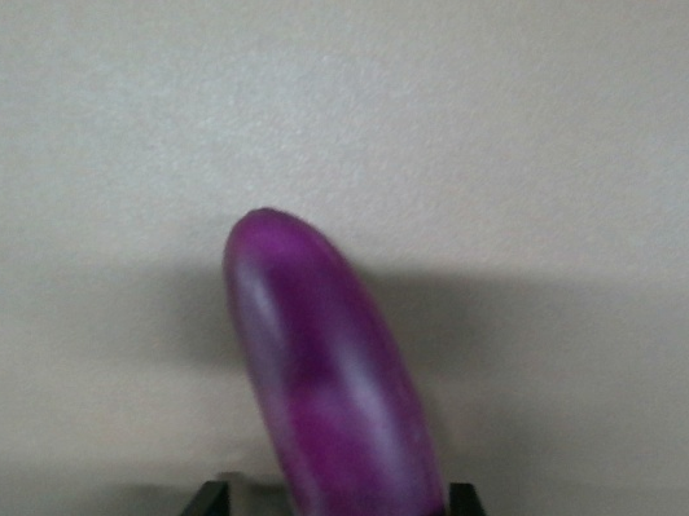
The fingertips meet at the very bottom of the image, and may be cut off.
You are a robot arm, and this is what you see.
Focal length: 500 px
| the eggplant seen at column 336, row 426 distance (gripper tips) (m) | 0.055 |
